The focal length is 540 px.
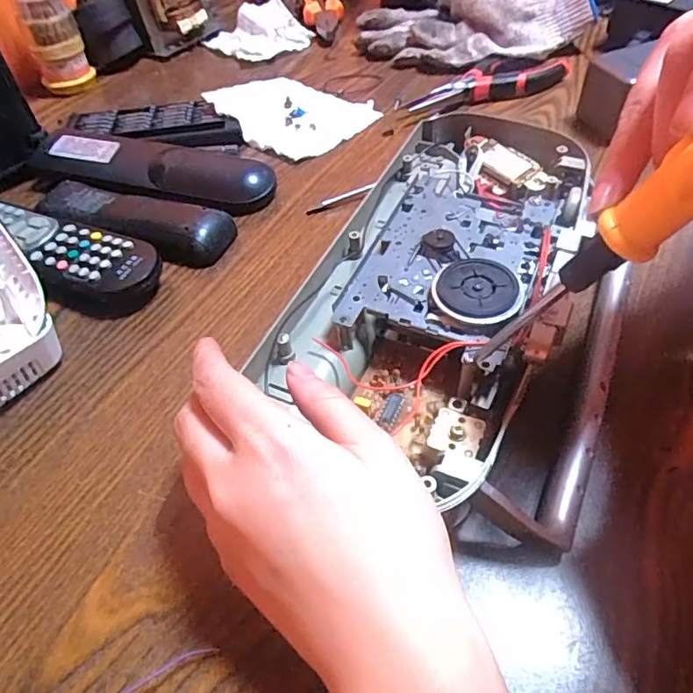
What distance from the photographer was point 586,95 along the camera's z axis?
443 millimetres

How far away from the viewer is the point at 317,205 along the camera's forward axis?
1.322 feet

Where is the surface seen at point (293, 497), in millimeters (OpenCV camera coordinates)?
(-16, 45, 164)

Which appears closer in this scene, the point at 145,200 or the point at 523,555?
the point at 523,555

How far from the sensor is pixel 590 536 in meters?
0.238

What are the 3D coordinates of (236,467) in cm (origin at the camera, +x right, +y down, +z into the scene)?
(-3.4, 3.8, 17.0)

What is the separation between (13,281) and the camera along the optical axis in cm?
31.3

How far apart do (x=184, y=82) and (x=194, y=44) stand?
44 mm

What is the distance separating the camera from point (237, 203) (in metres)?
0.398

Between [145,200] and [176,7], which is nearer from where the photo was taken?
[145,200]

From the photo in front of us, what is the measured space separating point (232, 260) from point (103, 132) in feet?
0.654

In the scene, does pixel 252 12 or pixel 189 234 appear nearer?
pixel 189 234

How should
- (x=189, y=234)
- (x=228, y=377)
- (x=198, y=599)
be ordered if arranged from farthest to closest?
1. (x=189, y=234)
2. (x=198, y=599)
3. (x=228, y=377)

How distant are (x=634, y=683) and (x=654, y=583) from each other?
0.132 feet

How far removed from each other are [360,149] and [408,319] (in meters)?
0.247

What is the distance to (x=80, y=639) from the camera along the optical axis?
223 mm

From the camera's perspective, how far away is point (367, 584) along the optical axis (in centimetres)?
15.4

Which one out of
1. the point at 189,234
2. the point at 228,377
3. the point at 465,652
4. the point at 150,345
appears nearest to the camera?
the point at 465,652

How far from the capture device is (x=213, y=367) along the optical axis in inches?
7.67

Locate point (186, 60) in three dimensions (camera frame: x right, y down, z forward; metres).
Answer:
(-0.170, -0.305, 0.580)

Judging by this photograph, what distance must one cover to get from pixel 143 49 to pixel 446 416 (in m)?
0.540

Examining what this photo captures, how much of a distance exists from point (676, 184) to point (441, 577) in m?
0.131

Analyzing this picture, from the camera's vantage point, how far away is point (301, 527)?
6.35 inches
